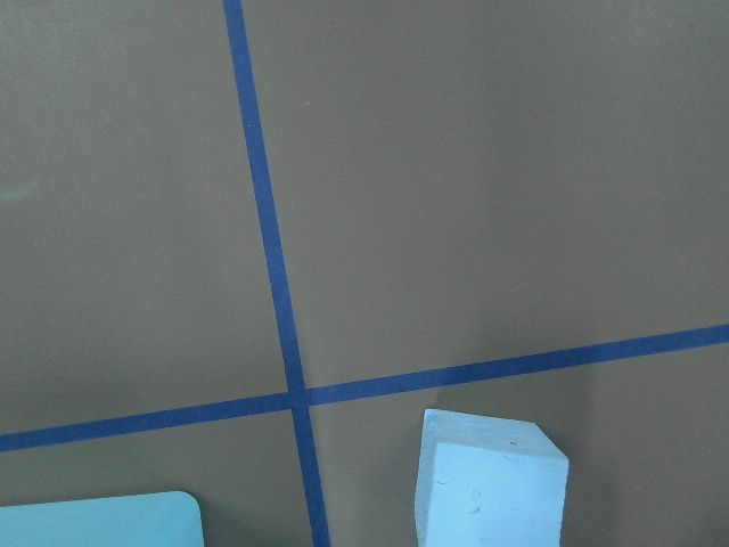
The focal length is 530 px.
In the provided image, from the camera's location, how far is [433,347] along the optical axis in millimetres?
298

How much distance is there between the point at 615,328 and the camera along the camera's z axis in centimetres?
29.4

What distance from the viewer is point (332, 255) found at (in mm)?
299

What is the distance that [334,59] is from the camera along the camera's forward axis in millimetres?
295

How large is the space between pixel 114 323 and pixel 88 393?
0.04 metres

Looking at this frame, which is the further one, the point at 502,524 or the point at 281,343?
the point at 281,343

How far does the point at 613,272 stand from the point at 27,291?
1.095 feet

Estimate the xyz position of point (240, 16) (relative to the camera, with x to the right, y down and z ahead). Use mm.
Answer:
(-69, -145, 296)

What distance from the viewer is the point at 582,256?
29.3cm

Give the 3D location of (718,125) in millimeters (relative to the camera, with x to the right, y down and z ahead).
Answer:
(193, -82, 287)

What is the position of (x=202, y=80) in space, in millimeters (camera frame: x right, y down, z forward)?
(-92, -110, 298)

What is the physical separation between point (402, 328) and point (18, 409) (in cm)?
23.0

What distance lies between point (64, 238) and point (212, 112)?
11.3cm

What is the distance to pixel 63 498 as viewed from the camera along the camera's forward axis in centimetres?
31.0

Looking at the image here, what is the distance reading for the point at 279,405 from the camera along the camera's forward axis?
303 mm

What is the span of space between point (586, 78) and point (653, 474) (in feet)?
0.73

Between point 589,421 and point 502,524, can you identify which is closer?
point 502,524

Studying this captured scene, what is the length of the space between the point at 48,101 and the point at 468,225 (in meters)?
0.25

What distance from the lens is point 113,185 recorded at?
0.30 meters

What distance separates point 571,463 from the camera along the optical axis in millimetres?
297
